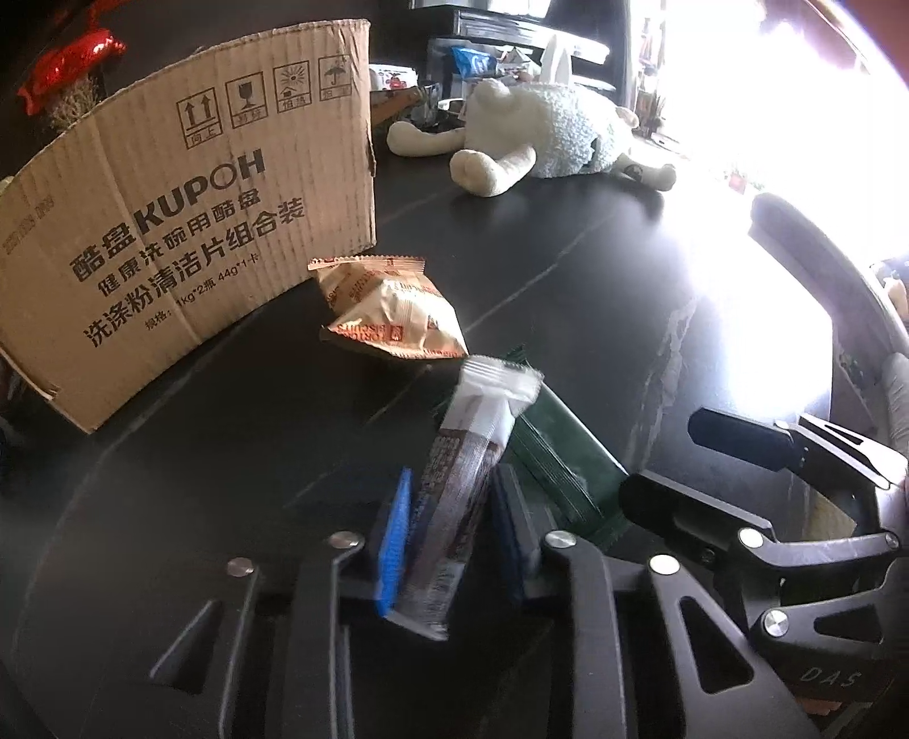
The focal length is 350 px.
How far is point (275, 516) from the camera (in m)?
0.122
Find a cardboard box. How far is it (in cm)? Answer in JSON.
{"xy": [194, 196], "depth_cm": 10.4}
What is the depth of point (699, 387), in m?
0.170
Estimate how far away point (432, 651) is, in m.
0.098
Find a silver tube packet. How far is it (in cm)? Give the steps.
Location: (493, 391)
Edges: (421, 480), (482, 503)
Size in the image = √((482 - 421)² + (503 - 480)²) = 65 px
Real size ≈ 2.3 cm
Distance = focal length · real size / size in the image = 350 · 2.3 / 65 = 12.4 cm
